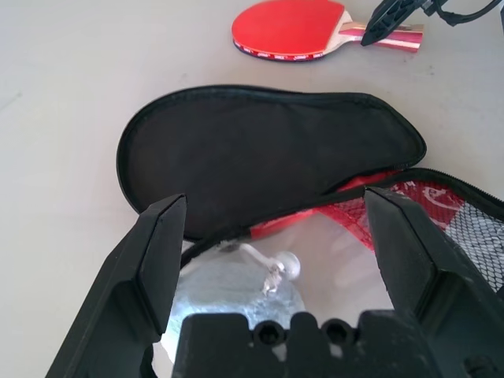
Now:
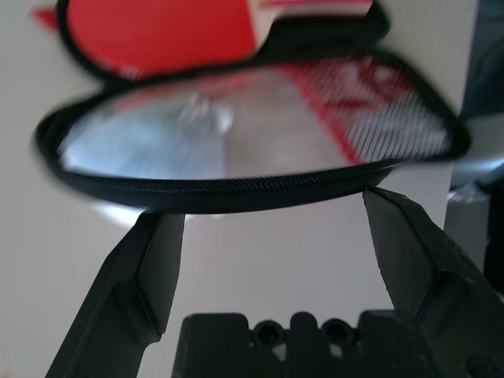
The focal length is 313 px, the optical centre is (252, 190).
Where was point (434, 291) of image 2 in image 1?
on the gripper
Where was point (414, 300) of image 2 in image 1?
on the gripper
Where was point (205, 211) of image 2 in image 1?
on the gripper
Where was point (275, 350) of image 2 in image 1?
on the gripper
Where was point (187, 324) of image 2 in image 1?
on the gripper
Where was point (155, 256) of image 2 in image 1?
on the gripper
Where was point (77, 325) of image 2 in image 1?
on the gripper
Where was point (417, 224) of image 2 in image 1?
on the gripper
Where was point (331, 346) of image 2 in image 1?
on the gripper
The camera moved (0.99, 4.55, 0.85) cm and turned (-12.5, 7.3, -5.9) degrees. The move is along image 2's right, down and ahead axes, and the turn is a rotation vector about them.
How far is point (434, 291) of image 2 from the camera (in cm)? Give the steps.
Same point in image 1: it moves with the camera, so can't triangulate
Estimated depth ≈ 7.7 cm
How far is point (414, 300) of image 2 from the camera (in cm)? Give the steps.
Same point in image 1: it moves with the camera, so can't triangulate
Estimated depth ≈ 8.4 cm
